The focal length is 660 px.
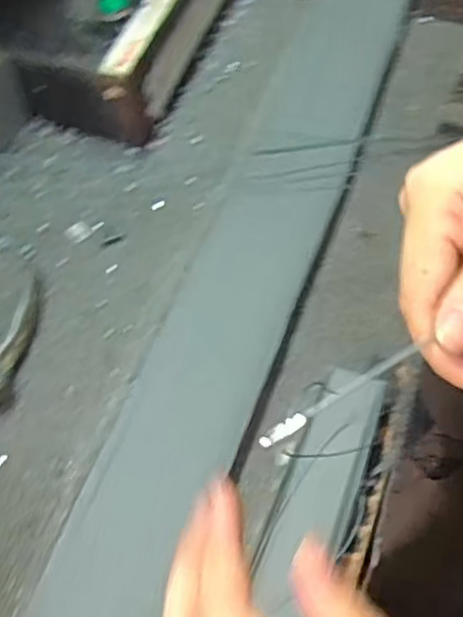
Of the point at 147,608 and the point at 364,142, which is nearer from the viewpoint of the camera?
the point at 147,608

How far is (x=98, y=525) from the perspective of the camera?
44.7 cm

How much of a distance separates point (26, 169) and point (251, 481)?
1.166 feet

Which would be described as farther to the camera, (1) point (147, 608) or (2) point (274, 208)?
(2) point (274, 208)

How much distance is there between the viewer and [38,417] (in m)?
0.48

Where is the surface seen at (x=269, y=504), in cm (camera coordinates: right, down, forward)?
(2.5, 13.0, 44.0)

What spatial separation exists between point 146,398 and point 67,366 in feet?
0.23

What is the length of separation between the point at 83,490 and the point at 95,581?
0.06m

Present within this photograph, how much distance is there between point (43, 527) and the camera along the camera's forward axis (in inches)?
17.48

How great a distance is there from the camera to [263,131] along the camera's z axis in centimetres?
61.0

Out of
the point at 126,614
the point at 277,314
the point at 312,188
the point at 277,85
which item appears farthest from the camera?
the point at 277,85

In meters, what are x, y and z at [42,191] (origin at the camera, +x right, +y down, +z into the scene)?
(-0.168, -0.104, 0.599)

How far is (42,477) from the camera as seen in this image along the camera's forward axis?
46.3cm

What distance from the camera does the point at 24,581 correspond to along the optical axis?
1.406 ft

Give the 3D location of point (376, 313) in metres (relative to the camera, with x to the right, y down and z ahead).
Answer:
(0.113, 0.004, 0.516)

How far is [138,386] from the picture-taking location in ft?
1.61

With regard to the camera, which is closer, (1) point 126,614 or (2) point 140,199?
(1) point 126,614

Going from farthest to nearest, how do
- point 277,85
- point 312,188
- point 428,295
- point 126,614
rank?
point 277,85, point 312,188, point 126,614, point 428,295

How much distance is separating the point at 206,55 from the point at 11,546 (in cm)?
50.9

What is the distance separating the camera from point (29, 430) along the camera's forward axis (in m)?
0.48

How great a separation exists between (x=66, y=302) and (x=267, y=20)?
415 mm

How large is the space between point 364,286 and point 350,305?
2.2cm

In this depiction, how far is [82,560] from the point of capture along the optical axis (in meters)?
0.44
